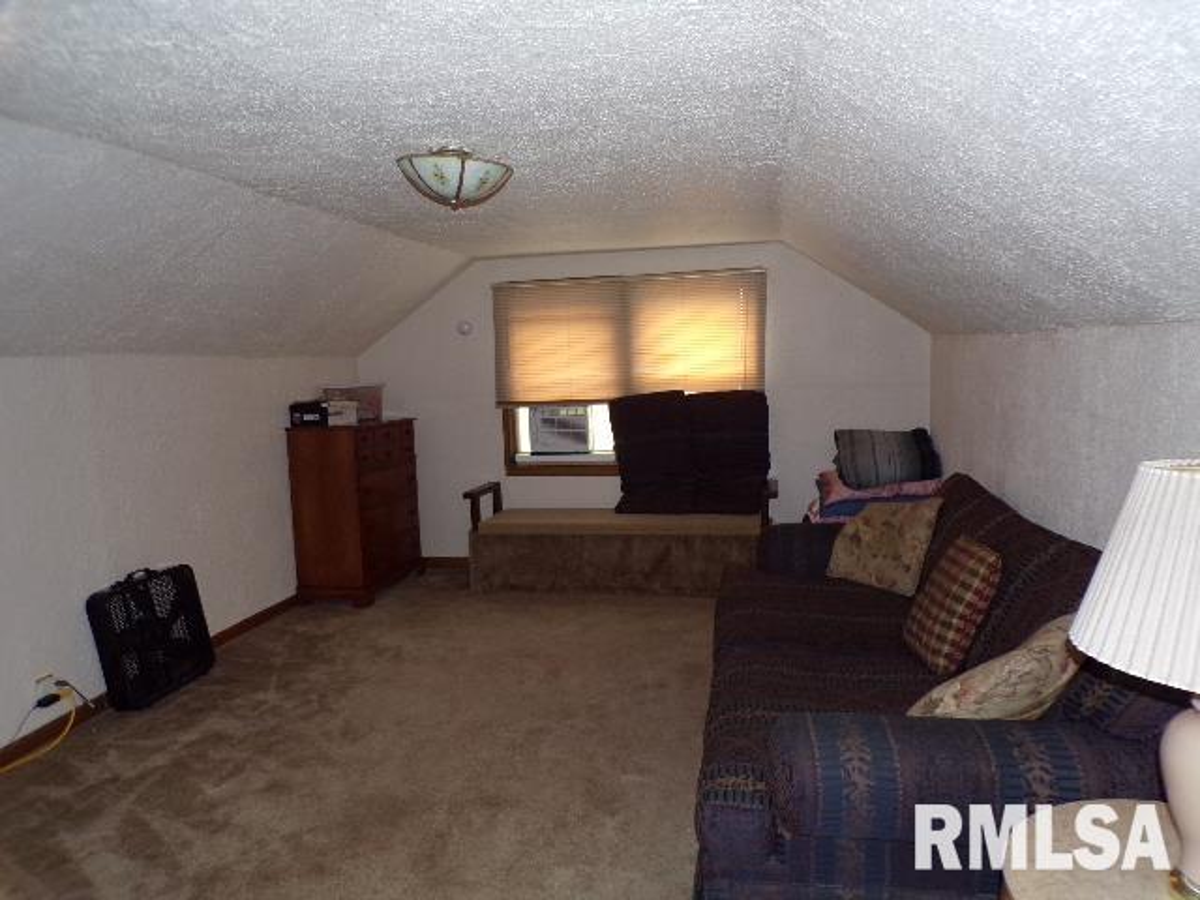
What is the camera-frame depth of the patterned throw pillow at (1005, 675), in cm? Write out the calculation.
Edge pixels: (907, 712), (1074, 617)
Physical size across the line of sight ~ 41.7 cm
Apparent size = sqrt((1074 - 907)**2 + (712 - 617)**2) = 192 px
Focal length ~ 800 px
Distance from the camera = focal length * physical size / apparent size = 800 * 41.7 / 192 = 173.8 cm
